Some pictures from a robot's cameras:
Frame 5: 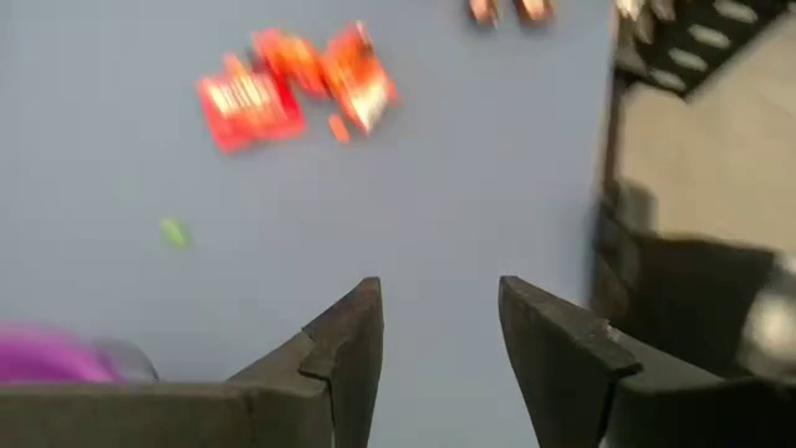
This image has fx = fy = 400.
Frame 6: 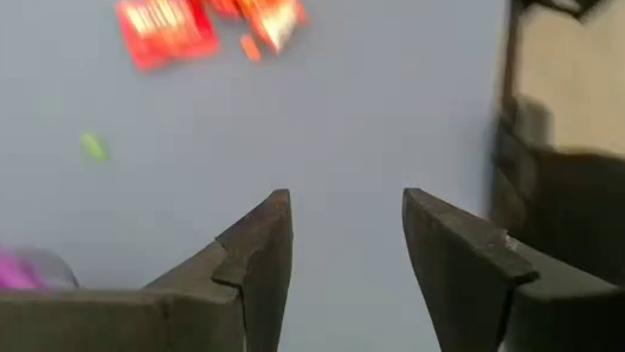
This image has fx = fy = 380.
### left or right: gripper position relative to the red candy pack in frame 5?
Right.

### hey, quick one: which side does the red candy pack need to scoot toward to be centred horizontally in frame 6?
Right.

